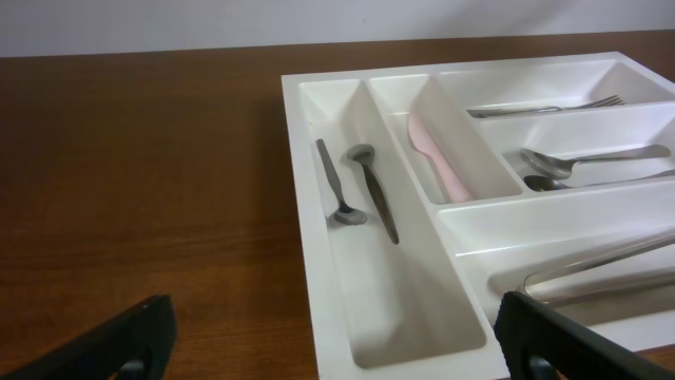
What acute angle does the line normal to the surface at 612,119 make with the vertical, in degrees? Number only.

79

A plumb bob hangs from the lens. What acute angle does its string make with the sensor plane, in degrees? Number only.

45

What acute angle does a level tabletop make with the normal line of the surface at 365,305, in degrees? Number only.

90

